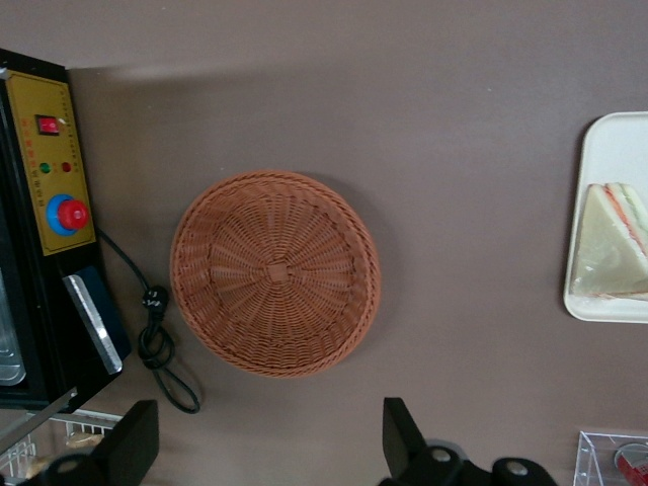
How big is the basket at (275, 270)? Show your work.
Actual size ≈ 29.0 cm
Edge pixels: (171, 274), (380, 274)
Size in pixels = 380 - 171 = 209 px
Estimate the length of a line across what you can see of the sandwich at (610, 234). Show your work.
Actual size ≈ 14.6 cm
Edge pixels: (610, 183), (610, 296)
Size in pixels = 296 - 183 = 113 px
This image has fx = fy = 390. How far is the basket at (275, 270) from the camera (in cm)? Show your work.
Distance from the camera = focal length * actual size / size in pixels = 390 * 29.0 / 209 = 54.1 cm
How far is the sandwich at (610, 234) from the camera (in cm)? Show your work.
Distance from the camera = focal length * actual size / size in pixels = 390 * 14.6 / 113 = 50.4 cm
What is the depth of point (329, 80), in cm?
51.4
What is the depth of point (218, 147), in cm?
55.7
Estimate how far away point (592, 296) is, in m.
0.519
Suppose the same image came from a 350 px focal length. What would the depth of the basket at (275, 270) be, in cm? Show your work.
Distance from the camera = focal length * actual size / size in pixels = 350 * 29.0 / 209 = 48.6 cm
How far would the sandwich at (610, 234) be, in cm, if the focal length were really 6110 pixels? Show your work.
Distance from the camera = focal length * actual size / size in pixels = 6110 * 14.6 / 113 = 789.4 cm
